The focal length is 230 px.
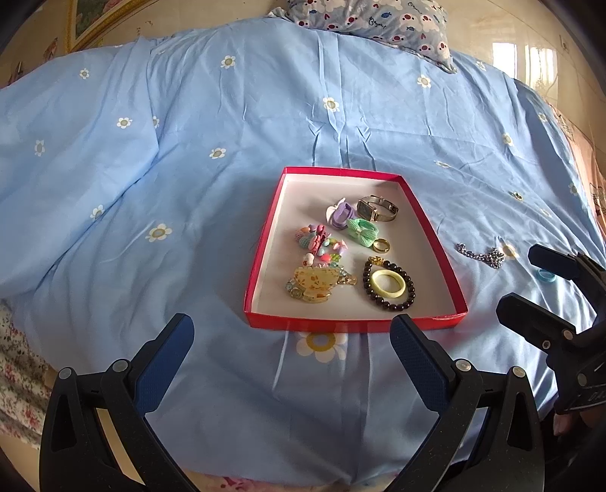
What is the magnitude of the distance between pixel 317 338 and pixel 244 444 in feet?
0.394

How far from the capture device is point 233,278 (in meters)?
0.275

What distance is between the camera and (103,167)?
431mm

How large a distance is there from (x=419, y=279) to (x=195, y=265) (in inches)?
11.23

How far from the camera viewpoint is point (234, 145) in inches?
22.62

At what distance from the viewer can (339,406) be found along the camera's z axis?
0.499ft

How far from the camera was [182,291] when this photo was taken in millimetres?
270

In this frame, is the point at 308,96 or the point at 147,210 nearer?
the point at 147,210

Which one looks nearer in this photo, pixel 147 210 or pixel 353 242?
pixel 353 242

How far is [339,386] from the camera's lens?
0.165 meters

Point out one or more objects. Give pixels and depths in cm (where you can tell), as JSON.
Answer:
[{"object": "pale yellow bangle", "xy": [387, 283]}, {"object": "blue flowered bedsheet", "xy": [227, 189], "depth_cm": 43.6}]

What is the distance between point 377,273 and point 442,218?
0.630 feet

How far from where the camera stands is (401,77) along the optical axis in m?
0.489

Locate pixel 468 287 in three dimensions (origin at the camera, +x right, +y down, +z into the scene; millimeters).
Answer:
(207, 45, 215)

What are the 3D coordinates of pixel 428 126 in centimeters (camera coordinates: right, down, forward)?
(38.6, -34.8, 51.3)

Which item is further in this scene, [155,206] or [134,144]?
[134,144]

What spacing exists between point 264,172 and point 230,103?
0.919 ft

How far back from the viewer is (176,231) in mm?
356
